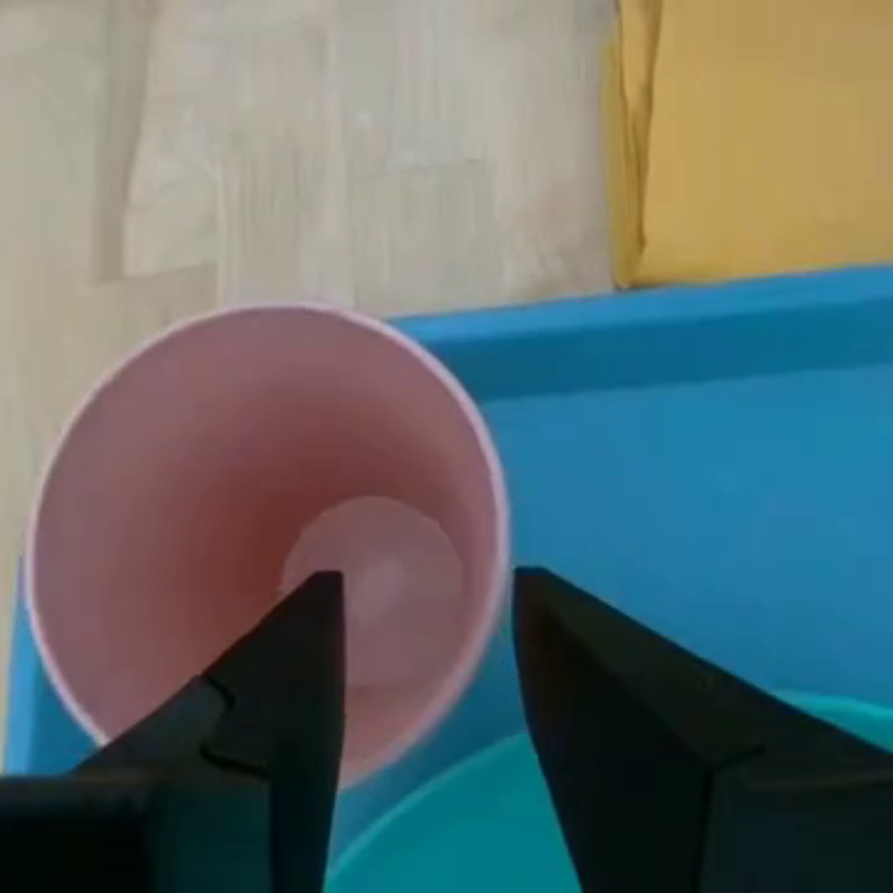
aligned with the tray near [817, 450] within 2 inches? Return a boolean. -> false
the depth at the tray (inches)? Number only. -> 8.1
